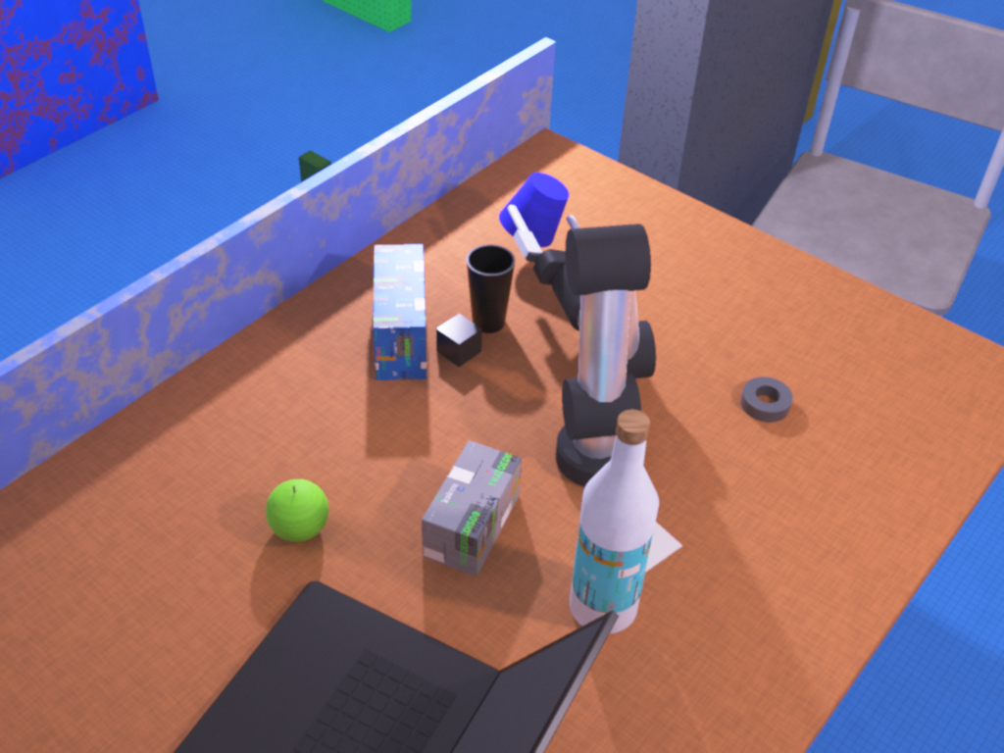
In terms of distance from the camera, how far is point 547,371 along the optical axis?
5.090ft

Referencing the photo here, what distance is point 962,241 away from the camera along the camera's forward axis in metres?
2.47

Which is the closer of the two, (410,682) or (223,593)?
(410,682)

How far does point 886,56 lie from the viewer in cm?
246.5

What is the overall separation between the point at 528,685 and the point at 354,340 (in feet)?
2.10

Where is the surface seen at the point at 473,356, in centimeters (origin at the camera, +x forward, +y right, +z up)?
(156.2, -3.9, 2.7)

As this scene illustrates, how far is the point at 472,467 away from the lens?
4.387 feet

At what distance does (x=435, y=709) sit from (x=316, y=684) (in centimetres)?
12.7

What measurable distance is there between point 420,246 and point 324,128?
206.5cm

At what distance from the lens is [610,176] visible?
73.66 inches

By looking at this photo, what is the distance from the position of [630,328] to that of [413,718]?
1.681 ft

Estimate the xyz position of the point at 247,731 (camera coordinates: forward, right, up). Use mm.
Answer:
(1158, -254, -355)

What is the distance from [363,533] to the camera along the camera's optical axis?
4.432 ft

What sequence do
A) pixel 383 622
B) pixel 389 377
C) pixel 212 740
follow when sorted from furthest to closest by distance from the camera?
pixel 389 377, pixel 383 622, pixel 212 740

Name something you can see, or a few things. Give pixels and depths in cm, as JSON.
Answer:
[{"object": "box", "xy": [471, 508], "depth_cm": 129.5}]

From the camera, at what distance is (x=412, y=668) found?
1215 mm

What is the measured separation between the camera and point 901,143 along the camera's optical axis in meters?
3.56

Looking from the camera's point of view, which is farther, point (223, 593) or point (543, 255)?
point (543, 255)
